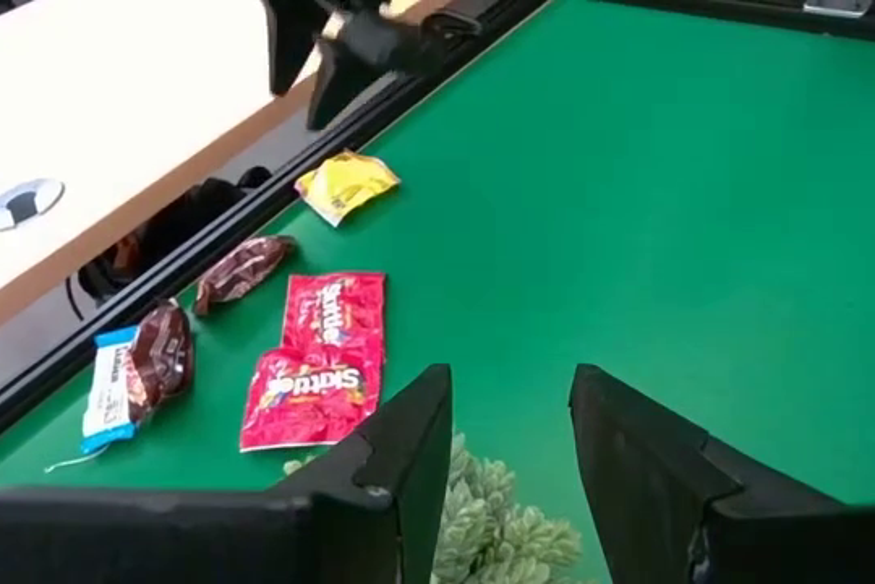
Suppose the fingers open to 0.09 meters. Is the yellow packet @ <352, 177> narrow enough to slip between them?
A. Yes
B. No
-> A
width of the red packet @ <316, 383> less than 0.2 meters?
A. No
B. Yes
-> B
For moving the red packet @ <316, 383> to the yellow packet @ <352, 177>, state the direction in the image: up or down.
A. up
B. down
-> A
